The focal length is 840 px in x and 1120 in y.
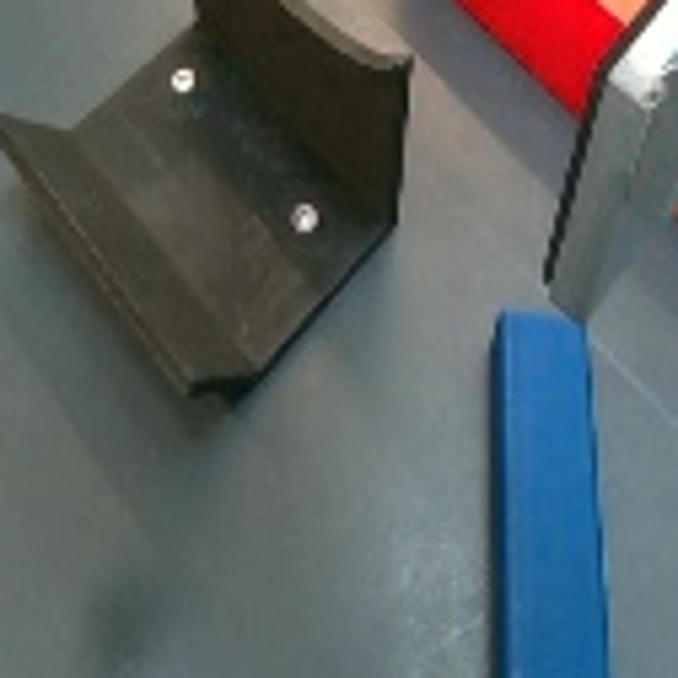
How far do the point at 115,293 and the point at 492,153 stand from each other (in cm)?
16.5

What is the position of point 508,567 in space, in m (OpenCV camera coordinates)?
(0.054, 0.053, 0.271)

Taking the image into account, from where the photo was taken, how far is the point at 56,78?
0.368 m

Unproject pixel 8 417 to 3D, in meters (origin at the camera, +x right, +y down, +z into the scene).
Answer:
(-0.120, 0.021, 0.310)

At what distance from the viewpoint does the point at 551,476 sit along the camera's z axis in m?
0.282

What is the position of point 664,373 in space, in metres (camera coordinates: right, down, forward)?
(0.123, 0.010, 0.319)

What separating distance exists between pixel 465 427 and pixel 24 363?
0.541ft

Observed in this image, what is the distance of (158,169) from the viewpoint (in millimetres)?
342

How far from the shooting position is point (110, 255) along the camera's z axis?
296 millimetres

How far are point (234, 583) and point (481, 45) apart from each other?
21.1 centimetres

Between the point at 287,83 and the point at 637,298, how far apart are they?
0.154m

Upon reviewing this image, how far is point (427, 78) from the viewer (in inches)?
14.61

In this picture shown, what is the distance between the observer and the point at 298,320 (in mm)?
318

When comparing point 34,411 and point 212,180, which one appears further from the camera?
point 212,180

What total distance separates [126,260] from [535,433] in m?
0.150

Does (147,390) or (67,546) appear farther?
(147,390)

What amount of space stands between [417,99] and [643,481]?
0.501 ft

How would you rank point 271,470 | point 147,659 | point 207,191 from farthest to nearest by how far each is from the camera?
point 207,191
point 271,470
point 147,659

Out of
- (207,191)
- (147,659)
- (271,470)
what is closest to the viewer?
(147,659)

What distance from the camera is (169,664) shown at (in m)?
0.279

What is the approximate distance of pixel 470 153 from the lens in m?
0.356

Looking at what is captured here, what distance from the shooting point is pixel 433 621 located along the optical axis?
285mm

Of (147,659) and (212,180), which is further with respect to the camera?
(212,180)
